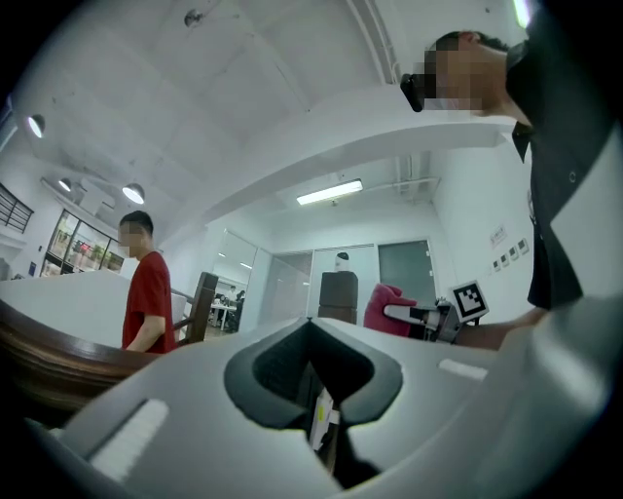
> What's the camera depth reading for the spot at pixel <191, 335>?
about 0.96m
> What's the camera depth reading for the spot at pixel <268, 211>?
about 3.34m
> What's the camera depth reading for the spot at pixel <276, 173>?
about 1.13m
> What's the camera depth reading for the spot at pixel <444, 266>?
about 1.66m
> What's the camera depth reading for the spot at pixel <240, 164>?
about 1.71m
